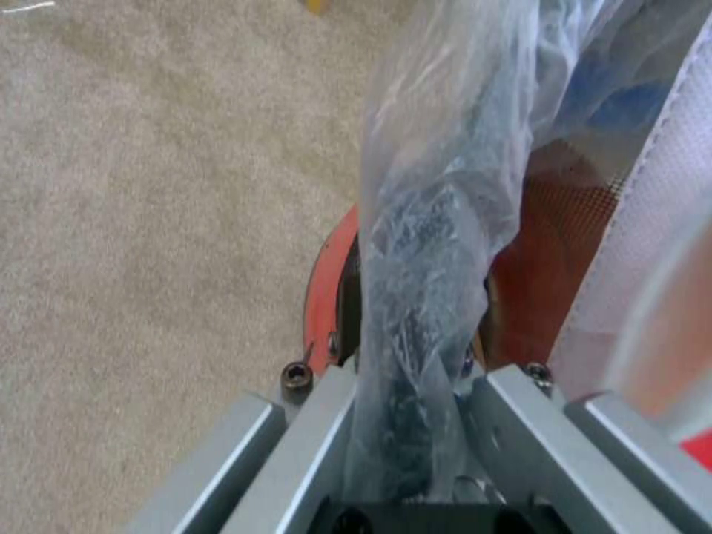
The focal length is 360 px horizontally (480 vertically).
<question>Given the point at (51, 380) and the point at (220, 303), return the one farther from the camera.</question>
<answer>point at (220, 303)</answer>
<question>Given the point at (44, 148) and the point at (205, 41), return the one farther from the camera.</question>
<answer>point at (205, 41)</answer>
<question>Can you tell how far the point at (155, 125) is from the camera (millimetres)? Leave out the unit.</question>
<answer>481</answer>
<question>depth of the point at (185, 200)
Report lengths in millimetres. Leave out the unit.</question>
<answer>469</answer>
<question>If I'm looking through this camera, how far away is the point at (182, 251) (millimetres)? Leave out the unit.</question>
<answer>451</answer>
